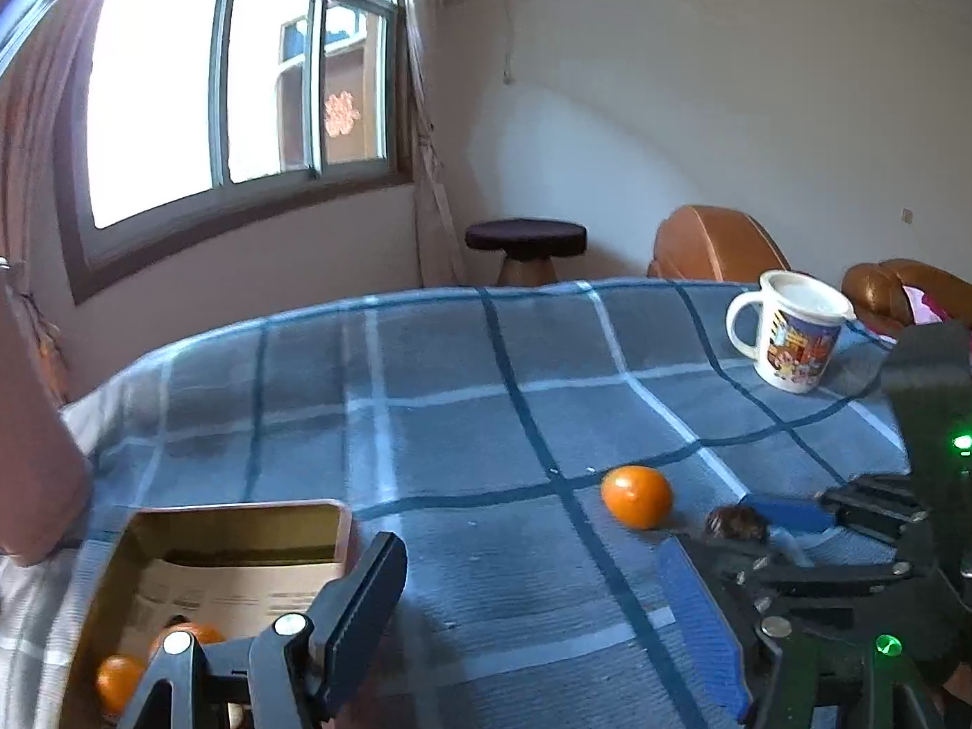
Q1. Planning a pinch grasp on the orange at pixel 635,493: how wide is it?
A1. 3.9 centimeters

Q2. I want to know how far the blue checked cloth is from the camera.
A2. 14.6 centimeters

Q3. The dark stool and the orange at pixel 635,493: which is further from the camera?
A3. the dark stool

